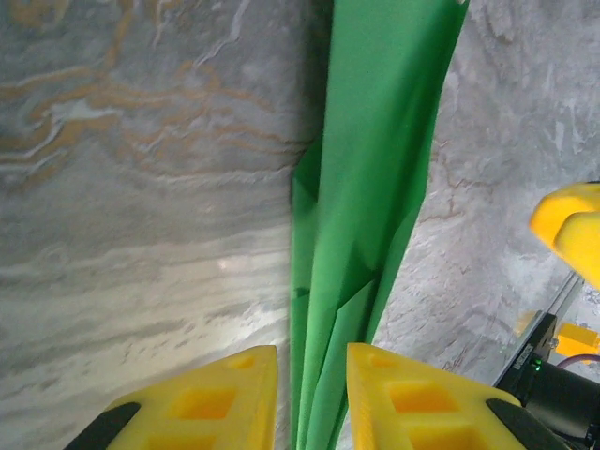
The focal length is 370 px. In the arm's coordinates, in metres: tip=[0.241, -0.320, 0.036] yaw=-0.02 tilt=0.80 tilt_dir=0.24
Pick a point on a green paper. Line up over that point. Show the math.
Green paper: at (359, 185)
Where the gripper would land: (255, 330)
Offset right in the image ≈ 0.041 m
Offset up in the image ≈ 0.039 m
Image right, in the arm's axes = (cos(yaw), sin(yaw)) = (cos(-0.02), sin(-0.02)) = (1.000, -0.020)
Image up, in the arm's axes = (-sin(yaw), cos(yaw)) = (0.020, 1.000)
Move = offset right × image right + offset up × image up = 0.041 × (1.000, -0.020) + 0.039 × (0.020, 1.000) = (0.042, 0.038) m
New position = tip + move = (0.241, -0.320) + (0.042, 0.038) = (0.283, -0.282) m
Length of the move = √(0.042² + 0.038²) = 0.057 m
Already lined up (within 0.02 m)? 0.057 ≥ 0.02, so no
